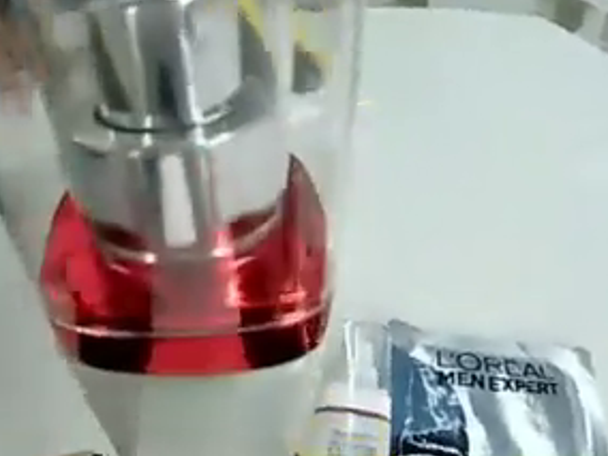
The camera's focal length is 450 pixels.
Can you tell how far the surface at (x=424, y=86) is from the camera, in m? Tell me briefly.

The depth of the surface at (x=424, y=86) is 0.428 m.

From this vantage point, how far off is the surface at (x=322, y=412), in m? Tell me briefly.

The distance from the camera to the surface at (x=322, y=412) is 0.136 m.

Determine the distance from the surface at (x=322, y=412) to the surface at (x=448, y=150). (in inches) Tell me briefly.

The distance of the surface at (x=322, y=412) from the surface at (x=448, y=150) is about 9.9 in.

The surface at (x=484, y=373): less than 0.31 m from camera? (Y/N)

Y

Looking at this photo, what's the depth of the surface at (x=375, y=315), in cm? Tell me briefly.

The distance from the camera to the surface at (x=375, y=315) is 21.0 cm.

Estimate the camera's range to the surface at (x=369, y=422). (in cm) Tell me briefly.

The estimated depth of the surface at (x=369, y=422) from the camera is 13.8 cm.

